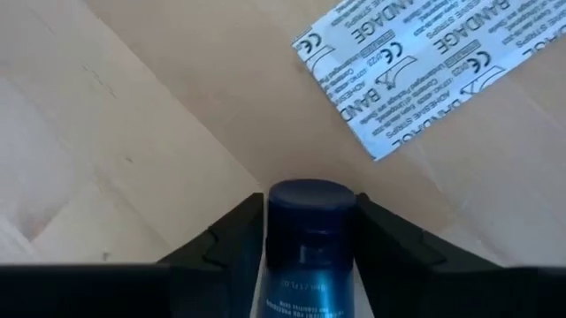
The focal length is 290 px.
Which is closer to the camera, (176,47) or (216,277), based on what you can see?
(216,277)

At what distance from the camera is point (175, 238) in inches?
4.73

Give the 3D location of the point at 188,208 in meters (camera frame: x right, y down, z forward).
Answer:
(-0.038, 0.021, 0.119)

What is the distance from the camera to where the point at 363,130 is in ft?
0.352

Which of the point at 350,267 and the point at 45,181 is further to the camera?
the point at 45,181

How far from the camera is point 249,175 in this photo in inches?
4.51

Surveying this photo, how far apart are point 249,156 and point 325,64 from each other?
45 mm

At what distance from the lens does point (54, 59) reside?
0.121 m

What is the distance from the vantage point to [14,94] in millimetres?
124

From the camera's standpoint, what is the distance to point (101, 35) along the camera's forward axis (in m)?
0.118

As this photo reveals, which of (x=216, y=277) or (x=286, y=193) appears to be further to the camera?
(x=286, y=193)

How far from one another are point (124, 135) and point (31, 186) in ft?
0.166

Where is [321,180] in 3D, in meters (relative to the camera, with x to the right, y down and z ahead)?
(0.015, 0.009, 0.110)

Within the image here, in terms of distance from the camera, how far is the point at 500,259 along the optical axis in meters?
0.106

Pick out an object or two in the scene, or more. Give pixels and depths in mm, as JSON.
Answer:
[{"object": "dark blue tube", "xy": [309, 233], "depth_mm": 85}, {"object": "bandage sachet", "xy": [424, 65], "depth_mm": 103}]

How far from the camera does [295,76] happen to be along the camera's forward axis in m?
0.110

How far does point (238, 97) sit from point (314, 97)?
0.097ft
